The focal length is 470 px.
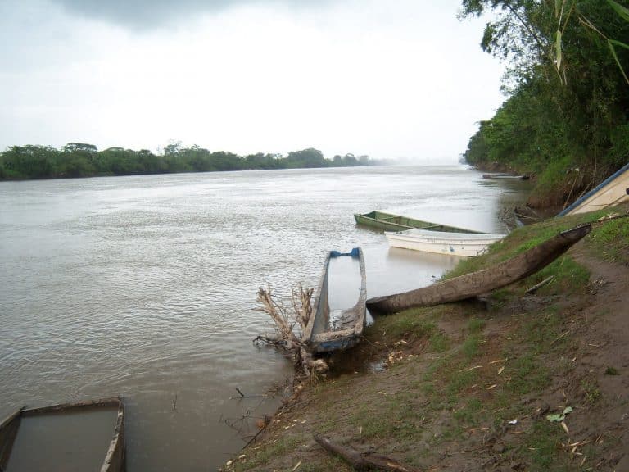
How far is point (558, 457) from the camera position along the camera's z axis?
10.9 feet

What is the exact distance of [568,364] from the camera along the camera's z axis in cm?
438

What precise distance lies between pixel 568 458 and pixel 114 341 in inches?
317

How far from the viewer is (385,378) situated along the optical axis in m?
5.77

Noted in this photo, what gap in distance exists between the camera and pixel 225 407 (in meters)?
6.38

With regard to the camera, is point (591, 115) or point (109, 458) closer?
point (109, 458)

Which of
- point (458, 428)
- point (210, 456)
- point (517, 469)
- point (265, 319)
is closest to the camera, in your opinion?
point (517, 469)

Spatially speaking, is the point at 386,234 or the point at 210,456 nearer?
the point at 210,456

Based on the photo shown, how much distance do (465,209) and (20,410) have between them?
2525 cm

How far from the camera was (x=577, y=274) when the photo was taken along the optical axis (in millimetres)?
6270

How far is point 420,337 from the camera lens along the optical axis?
684 cm

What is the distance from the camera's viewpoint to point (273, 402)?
6359 mm

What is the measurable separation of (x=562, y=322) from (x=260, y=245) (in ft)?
46.4

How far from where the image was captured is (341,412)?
501 centimetres

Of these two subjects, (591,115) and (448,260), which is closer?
(448,260)

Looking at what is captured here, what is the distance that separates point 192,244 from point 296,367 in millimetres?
12936

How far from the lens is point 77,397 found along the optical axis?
6.93 metres

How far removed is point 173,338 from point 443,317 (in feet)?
16.8

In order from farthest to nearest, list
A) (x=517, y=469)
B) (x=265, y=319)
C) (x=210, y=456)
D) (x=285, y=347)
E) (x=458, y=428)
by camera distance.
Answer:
(x=265, y=319), (x=285, y=347), (x=210, y=456), (x=458, y=428), (x=517, y=469)

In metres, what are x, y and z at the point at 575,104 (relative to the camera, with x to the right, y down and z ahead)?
(9.18, -4.62, 16.38)

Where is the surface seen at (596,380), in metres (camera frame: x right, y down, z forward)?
(2.40, 1.23, 3.95)

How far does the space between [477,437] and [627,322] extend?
2.01 metres

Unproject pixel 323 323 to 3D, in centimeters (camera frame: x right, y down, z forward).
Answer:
(15, 147, 787)
